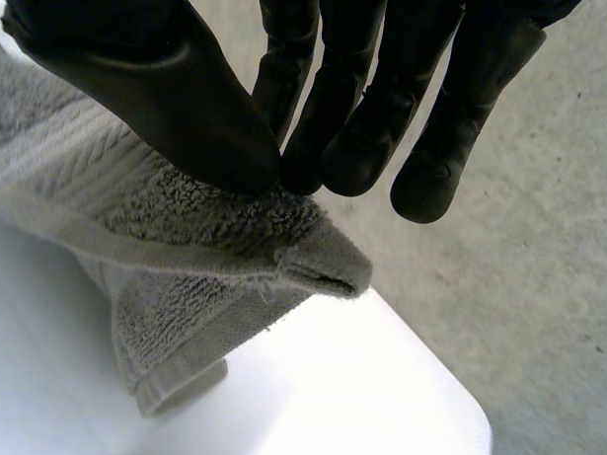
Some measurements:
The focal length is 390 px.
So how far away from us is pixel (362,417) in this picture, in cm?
About 50.7 cm from the camera.

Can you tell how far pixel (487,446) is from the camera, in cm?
It's 62.4 cm away.

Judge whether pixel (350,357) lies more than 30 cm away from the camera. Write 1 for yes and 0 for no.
1

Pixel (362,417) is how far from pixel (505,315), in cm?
That's roughly 31.3 cm.

